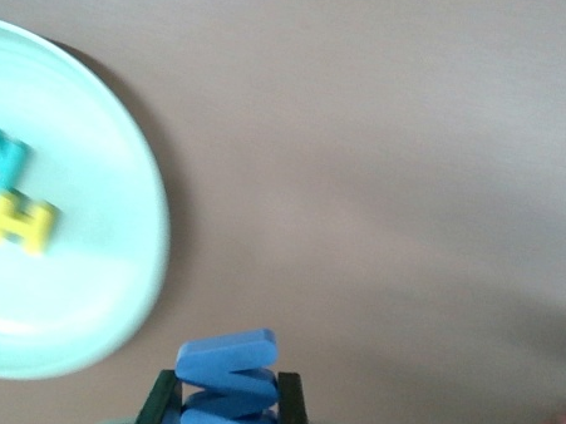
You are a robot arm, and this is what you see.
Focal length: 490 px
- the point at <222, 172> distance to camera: 26.8cm
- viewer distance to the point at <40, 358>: 27.9cm
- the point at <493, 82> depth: 25.5cm
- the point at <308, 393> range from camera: 31.0cm
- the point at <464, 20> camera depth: 24.6cm
